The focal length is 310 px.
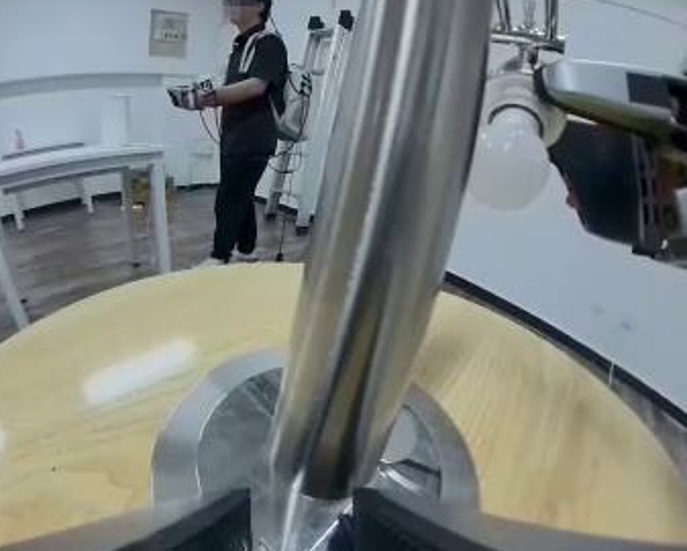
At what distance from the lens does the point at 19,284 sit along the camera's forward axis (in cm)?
131.2

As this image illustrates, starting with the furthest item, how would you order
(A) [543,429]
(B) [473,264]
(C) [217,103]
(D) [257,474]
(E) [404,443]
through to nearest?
1. (B) [473,264]
2. (C) [217,103]
3. (A) [543,429]
4. (E) [404,443]
5. (D) [257,474]

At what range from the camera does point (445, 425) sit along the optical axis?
0.151 m

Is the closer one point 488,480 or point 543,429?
point 488,480

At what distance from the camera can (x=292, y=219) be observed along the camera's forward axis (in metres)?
3.030

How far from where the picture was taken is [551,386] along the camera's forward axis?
249mm

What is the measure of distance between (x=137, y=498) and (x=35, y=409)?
0.330 ft

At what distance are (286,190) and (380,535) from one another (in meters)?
3.030

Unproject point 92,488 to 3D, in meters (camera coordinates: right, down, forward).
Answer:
(-0.123, 0.101, 0.098)

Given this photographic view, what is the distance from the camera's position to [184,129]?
3.401 metres

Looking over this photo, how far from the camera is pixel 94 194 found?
2.850 meters

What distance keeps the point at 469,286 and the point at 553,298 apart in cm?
59.5

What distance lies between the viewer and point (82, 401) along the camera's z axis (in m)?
0.140

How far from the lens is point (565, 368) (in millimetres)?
279

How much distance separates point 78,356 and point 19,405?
57 millimetres

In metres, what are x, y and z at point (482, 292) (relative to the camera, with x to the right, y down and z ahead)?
(1.027, 0.105, 2.238)

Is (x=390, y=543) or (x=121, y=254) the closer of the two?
(x=390, y=543)

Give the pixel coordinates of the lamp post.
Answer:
(376, 182)
